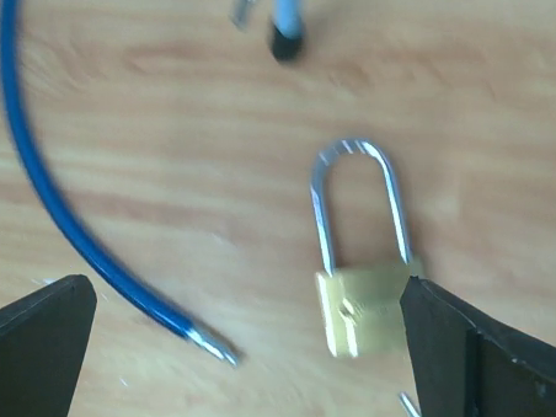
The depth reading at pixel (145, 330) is 32 cm.
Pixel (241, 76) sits 31 cm from the camera.
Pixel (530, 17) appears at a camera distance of 28 cm.
